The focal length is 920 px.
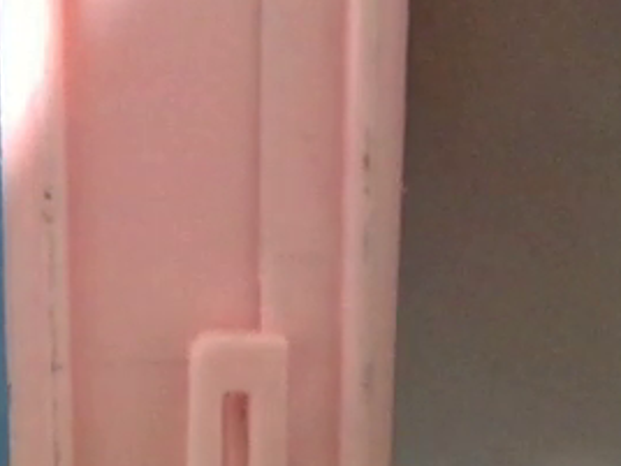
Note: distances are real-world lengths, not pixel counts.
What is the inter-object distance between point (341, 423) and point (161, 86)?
0.083 feet

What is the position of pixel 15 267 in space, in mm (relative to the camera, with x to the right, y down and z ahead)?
(-19, 2, 58)

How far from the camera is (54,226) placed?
0.057m

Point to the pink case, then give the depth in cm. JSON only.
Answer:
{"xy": [198, 84], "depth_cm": 5.8}

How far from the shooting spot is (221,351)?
0.059m

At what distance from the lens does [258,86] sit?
5.8 centimetres

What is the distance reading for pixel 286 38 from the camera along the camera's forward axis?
0.190ft

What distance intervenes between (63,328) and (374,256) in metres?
0.021

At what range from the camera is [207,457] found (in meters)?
0.061

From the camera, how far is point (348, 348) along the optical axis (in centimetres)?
6.1

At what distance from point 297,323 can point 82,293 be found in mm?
14

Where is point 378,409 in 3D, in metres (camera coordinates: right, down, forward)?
(0.004, 0.012, 0.063)

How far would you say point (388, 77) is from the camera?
6.0cm

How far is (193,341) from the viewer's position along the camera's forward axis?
60mm
